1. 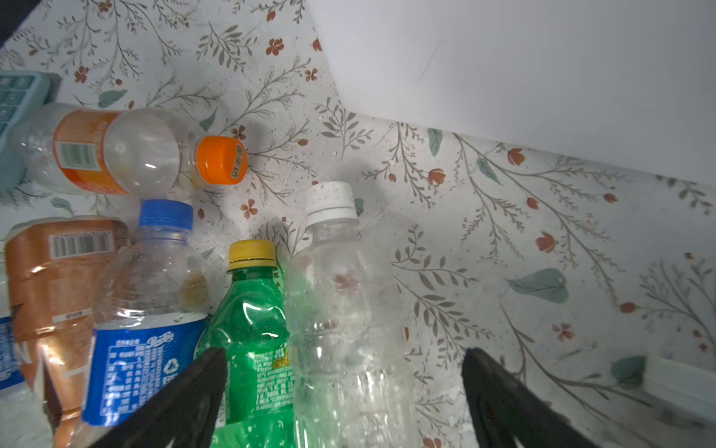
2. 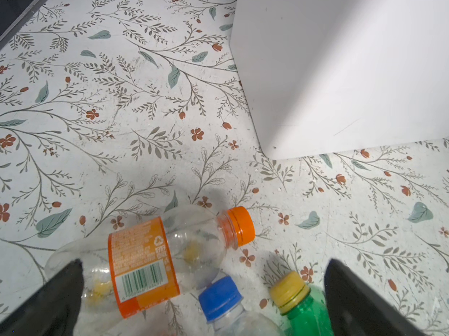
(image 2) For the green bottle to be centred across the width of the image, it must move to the left.
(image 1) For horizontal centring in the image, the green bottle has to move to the right.
